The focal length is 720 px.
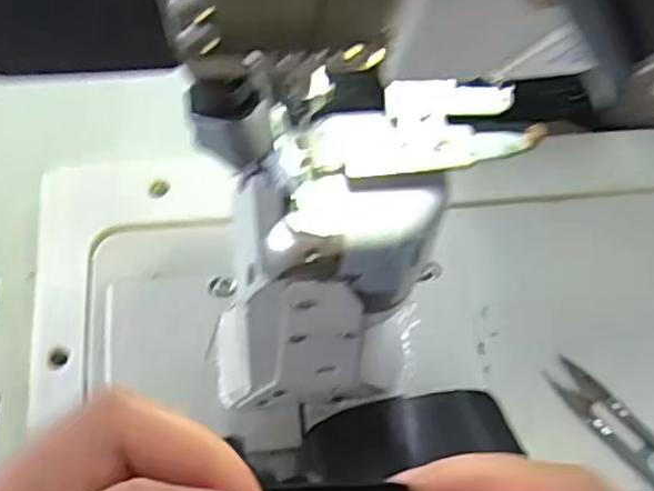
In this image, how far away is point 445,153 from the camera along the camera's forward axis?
0.756 feet

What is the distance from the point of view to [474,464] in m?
0.171

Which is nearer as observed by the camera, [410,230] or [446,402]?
[410,230]

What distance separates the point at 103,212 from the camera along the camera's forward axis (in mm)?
430

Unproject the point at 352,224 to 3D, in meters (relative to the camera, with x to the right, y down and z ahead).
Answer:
(0.008, -0.007, 0.230)

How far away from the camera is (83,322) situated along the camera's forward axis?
39.8cm

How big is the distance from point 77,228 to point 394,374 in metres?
0.205

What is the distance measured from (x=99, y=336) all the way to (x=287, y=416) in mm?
115

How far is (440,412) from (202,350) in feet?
0.430

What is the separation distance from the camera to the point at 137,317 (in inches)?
15.42

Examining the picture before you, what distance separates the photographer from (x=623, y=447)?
1.219 feet

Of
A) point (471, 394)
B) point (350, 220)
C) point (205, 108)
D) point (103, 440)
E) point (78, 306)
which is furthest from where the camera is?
point (78, 306)

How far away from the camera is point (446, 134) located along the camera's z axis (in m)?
0.233

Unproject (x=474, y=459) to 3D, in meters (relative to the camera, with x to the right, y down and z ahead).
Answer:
(0.036, 0.052, 0.173)

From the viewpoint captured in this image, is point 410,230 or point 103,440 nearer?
point 103,440

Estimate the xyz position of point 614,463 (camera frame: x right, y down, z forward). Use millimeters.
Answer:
(148, 112, 367)

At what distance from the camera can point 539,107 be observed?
0.477m

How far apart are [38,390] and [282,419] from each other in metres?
0.133

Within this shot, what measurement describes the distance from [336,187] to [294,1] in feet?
0.332

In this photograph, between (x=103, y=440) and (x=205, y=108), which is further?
(x=205, y=108)

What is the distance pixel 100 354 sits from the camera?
38.4 cm

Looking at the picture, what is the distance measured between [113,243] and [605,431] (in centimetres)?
29.3

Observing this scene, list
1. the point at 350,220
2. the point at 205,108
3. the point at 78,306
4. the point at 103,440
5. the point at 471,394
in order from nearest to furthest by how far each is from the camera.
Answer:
the point at 103,440, the point at 205,108, the point at 350,220, the point at 471,394, the point at 78,306
